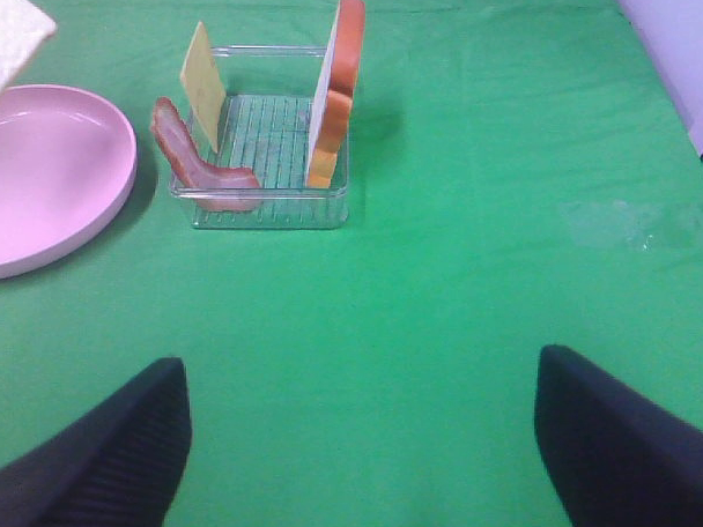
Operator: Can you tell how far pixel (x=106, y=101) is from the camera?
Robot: 50.4 centimetres
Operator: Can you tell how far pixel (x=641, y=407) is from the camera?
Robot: 9.2 centimetres
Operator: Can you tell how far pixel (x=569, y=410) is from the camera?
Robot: 10.5 centimetres
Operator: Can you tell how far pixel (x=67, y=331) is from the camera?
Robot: 39.9 centimetres
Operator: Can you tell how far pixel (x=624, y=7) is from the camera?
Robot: 66.6 centimetres
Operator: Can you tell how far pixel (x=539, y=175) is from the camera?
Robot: 49.3 centimetres
